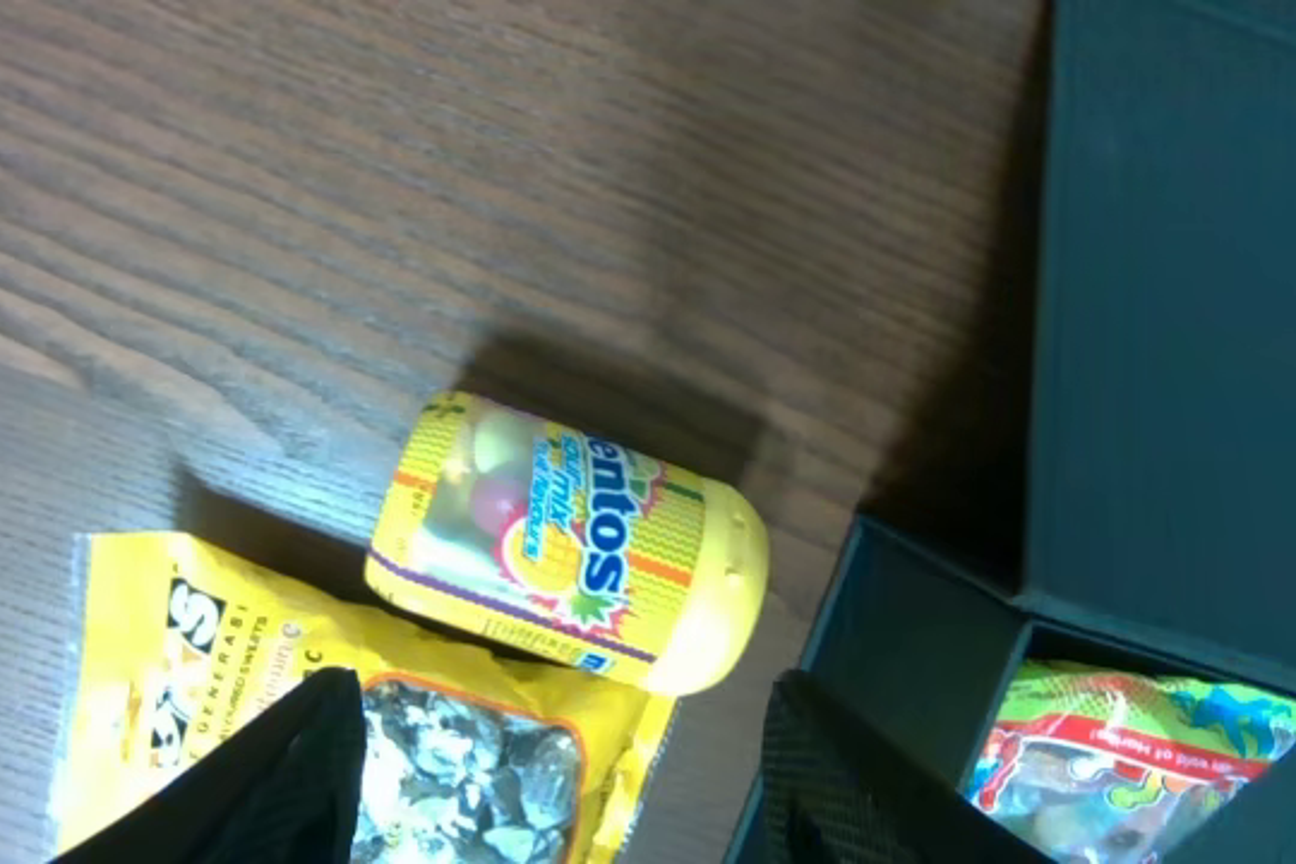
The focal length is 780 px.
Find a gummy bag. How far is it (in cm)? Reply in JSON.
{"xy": [512, 745], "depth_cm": 21.3}
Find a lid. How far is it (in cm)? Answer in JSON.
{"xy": [1172, 514], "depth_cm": 16.7}
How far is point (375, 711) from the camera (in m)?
0.208
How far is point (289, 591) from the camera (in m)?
0.215
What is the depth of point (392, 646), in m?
0.217
